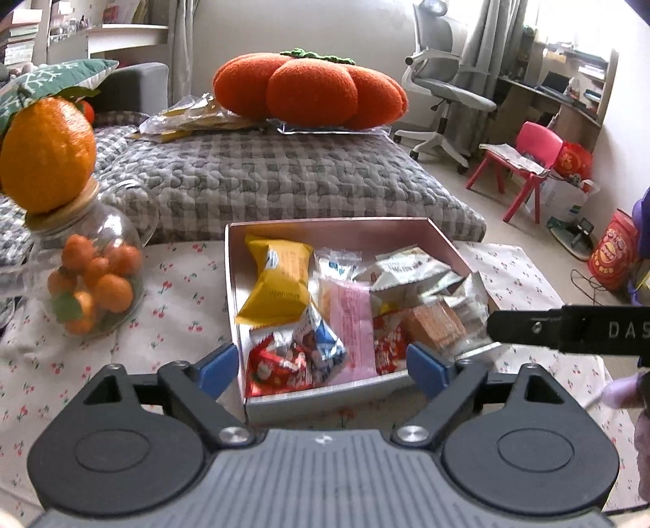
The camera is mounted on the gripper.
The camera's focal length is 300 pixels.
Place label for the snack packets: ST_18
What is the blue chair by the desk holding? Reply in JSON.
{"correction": "The small chair is pink and red, not blue", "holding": "something pale, like paper or cloth, on its seat"}

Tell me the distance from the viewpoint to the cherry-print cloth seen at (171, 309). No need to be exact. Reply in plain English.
In camera coordinates, the cherry-print cloth seen at (171, 309) has a depth of 27 cm.

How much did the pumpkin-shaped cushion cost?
The photo can't show what the cushion cost.

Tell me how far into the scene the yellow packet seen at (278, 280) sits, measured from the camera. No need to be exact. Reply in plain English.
The yellow packet seen at (278, 280) sits 25 cm from the camera.

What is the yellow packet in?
The open box

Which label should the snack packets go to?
They go to ST_18

